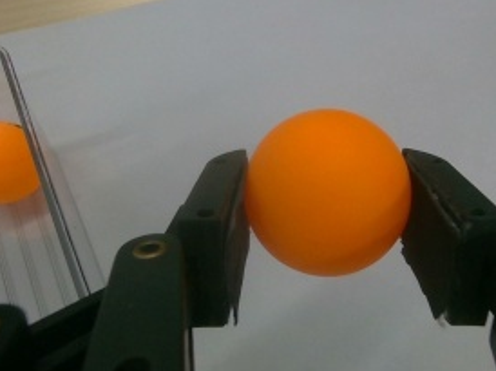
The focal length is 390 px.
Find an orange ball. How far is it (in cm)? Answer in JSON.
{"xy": [326, 199], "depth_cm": 7.0}
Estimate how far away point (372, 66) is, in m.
0.311
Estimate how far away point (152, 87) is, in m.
0.263
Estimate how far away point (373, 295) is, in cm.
20.8
